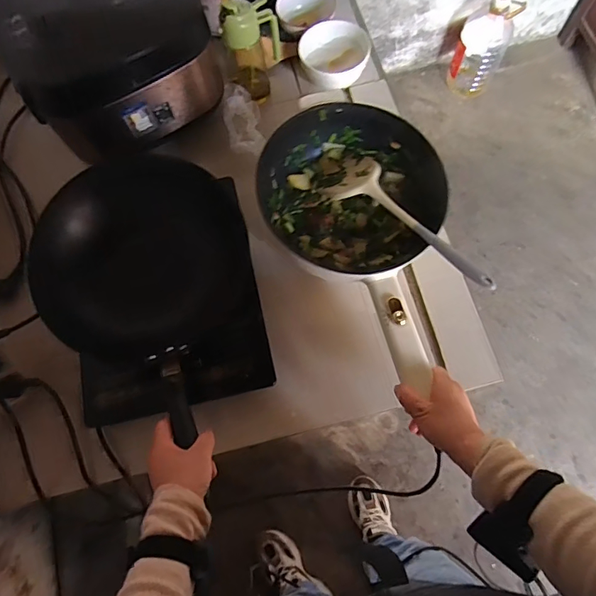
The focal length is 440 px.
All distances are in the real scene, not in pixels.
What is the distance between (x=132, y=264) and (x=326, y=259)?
28.3 centimetres

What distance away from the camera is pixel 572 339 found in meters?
1.312

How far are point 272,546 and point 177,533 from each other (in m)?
0.842

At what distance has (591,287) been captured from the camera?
1399mm

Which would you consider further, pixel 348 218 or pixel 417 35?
pixel 417 35

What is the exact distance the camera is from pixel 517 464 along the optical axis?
43.4cm

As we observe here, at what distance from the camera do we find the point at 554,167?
1.535m

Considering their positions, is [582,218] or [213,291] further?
[582,218]

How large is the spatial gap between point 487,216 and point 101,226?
4.006ft

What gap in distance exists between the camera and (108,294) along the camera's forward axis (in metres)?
0.608

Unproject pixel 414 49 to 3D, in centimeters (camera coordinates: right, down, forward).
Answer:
(41.3, -88.0, 155.9)

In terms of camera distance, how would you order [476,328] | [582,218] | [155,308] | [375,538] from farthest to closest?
1. [582,218]
2. [375,538]
3. [476,328]
4. [155,308]

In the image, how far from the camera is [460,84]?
1.600 metres

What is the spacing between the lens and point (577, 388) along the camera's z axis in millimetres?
1284

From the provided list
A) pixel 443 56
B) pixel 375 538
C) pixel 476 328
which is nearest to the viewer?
pixel 476 328

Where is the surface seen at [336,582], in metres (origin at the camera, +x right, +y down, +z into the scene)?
(0.101, 0.740, 1.147)

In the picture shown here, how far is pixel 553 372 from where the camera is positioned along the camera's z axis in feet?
4.224

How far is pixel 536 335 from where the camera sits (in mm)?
1311

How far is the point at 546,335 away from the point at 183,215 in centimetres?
115.6

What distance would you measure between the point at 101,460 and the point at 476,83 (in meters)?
1.669

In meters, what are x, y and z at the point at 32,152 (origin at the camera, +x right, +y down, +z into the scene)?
(-0.484, -0.264, 0.802)

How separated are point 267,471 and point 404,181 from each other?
3.068 ft

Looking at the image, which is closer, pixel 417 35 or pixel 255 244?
pixel 255 244
